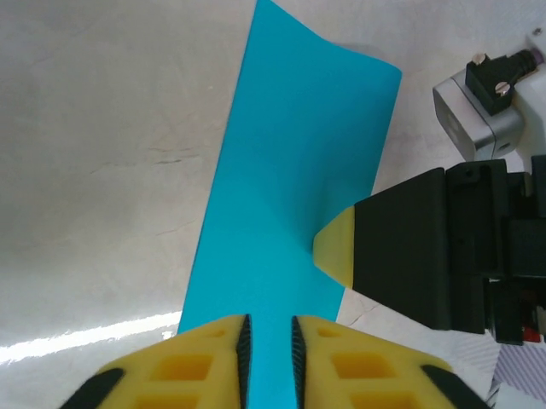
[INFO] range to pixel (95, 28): 0.10 meters.
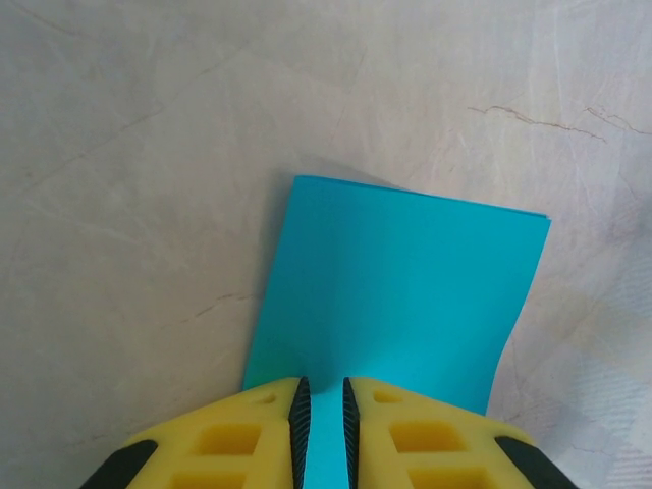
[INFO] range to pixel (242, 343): 0.08 meters.
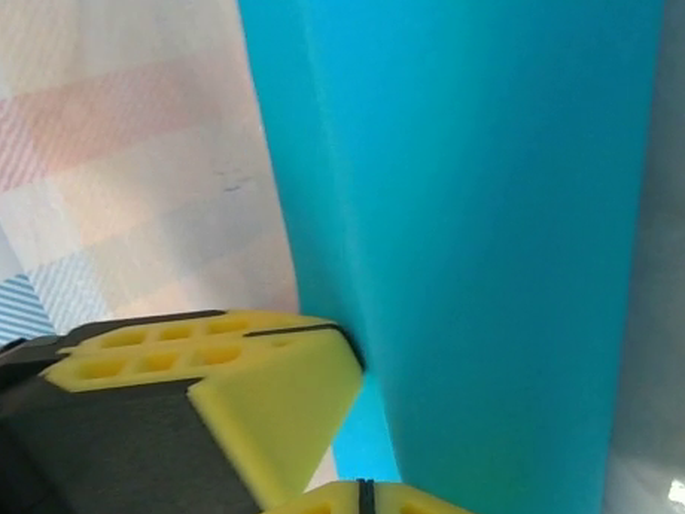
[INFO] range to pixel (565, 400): 0.08 meters.
